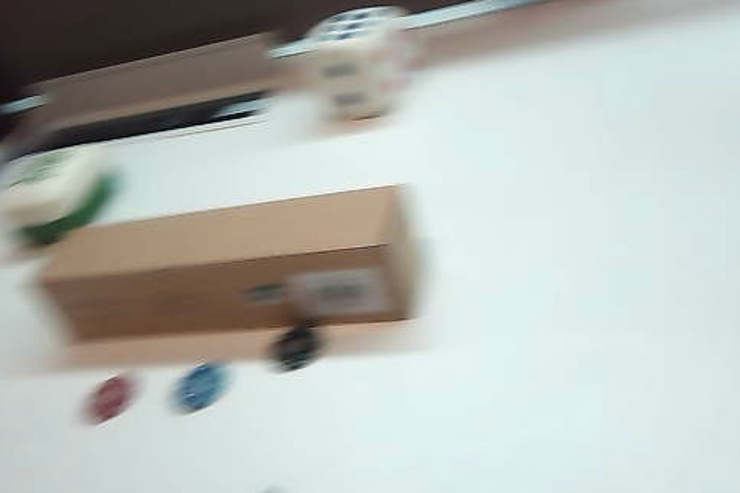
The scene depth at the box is 18.6 inches.
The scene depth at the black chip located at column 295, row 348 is 19.0 inches.
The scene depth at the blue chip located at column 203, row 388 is 19.0 inches.
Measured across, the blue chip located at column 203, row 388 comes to 1.7 inches.
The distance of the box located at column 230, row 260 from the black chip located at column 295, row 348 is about 3.0 inches.
